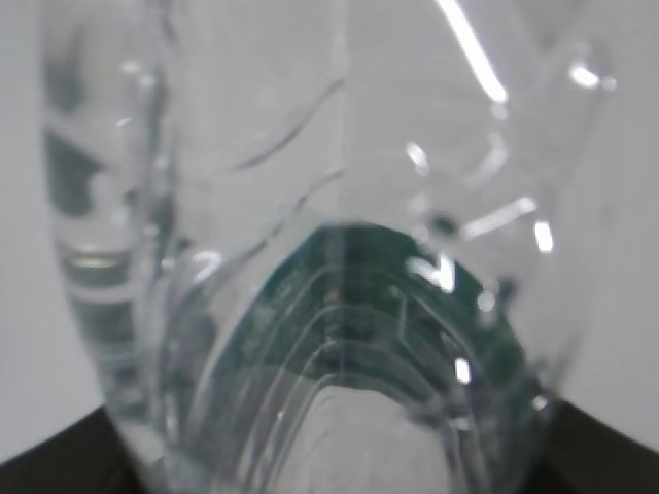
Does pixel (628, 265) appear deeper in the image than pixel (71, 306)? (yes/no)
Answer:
no
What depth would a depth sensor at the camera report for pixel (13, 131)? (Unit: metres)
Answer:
0.265 m
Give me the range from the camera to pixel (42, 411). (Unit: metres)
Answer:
0.323 m
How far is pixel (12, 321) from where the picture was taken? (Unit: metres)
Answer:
0.286 m
